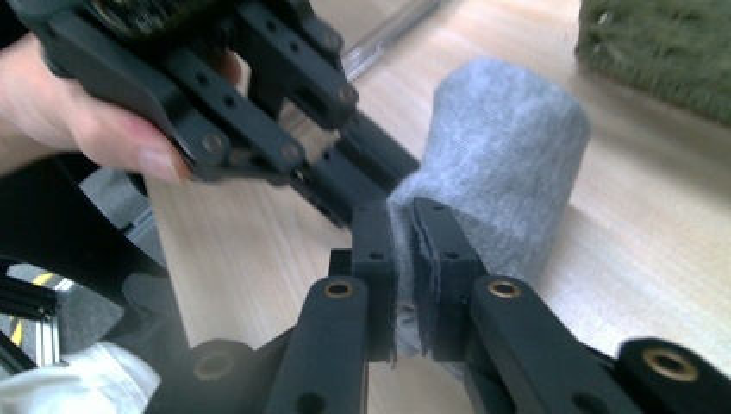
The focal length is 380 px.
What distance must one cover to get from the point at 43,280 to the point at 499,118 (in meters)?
1.75

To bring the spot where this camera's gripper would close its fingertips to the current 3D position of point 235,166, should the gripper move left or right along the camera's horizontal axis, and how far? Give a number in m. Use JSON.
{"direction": "left", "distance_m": 0.048}

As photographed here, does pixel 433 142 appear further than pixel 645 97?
No

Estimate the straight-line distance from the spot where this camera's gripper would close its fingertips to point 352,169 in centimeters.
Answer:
2.5

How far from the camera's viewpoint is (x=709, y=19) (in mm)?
105

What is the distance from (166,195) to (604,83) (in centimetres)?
22.6

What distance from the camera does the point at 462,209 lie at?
0.09 meters

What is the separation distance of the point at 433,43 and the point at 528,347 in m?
0.18

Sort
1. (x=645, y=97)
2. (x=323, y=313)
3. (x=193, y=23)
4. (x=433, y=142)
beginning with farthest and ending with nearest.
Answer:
1. (x=645, y=97)
2. (x=193, y=23)
3. (x=433, y=142)
4. (x=323, y=313)

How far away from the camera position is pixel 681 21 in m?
0.11

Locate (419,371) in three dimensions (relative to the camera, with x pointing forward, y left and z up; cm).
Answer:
(12.0, -1.8, -5.3)

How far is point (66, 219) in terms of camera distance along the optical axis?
13.44 inches

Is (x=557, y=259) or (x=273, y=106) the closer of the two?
(x=557, y=259)

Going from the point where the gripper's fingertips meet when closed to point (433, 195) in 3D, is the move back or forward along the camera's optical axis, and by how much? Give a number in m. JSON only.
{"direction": "back", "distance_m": 0.022}

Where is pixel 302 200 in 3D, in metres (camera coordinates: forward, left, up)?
(0.176, 0.029, 0.002)

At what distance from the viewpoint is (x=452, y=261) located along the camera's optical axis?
70 mm

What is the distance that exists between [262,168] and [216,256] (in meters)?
0.08

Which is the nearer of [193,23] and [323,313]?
[323,313]

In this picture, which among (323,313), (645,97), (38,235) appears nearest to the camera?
(323,313)

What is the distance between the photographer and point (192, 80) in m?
0.11

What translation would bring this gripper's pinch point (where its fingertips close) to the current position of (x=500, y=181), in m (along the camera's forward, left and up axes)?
(-0.025, -0.023, 0.012)

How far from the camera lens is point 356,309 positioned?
0.199ft

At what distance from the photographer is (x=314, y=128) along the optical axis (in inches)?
7.75

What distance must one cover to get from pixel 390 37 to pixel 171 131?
145 mm

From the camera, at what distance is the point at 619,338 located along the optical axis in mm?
104

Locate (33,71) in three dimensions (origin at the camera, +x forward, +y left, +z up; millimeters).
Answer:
(117, 105, 42)

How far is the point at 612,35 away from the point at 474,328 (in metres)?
0.12
